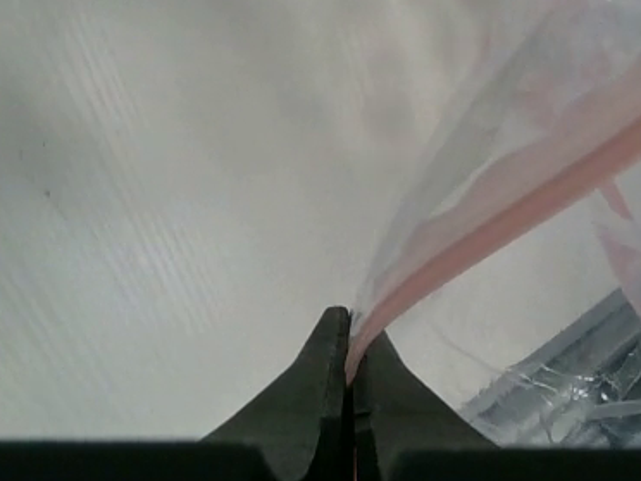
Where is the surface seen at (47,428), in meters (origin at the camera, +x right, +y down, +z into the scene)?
(-0.108, 0.074, 0.272)

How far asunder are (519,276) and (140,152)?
22.9 cm

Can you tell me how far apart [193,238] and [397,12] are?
132mm

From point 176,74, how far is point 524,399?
29.2 cm

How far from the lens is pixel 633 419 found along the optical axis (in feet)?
1.528

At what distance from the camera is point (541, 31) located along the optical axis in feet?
1.122

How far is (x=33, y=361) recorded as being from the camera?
0.860ft

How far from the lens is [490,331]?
15.17 inches

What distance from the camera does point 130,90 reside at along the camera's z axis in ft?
0.822

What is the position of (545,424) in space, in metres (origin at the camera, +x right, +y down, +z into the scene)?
(0.147, 0.121, 0.431)

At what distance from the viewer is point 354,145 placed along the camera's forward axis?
0.303 m

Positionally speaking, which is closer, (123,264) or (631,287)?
(123,264)

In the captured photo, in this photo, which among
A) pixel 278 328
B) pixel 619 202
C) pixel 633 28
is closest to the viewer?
pixel 278 328

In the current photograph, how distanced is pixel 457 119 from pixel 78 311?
0.194m

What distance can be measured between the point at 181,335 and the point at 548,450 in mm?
267

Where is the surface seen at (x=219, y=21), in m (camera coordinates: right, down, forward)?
(-0.038, -0.084, 0.259)

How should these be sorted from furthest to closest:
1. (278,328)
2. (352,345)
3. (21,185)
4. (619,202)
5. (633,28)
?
(619,202)
(633,28)
(278,328)
(21,185)
(352,345)

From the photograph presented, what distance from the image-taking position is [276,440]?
78 millimetres

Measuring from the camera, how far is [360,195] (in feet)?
1.027

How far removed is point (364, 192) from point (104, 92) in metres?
0.123

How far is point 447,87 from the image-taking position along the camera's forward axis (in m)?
0.319

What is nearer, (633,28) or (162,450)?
(162,450)
